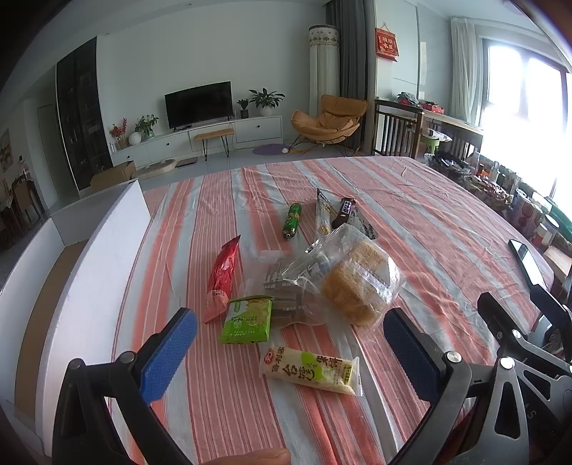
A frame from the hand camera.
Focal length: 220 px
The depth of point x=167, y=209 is 48.1 centimetres.
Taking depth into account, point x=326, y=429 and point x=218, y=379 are 12.3 centimetres apart.
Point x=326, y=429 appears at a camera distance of 15.4 centimetres.
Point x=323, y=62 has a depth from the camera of 215.5 centimetres.
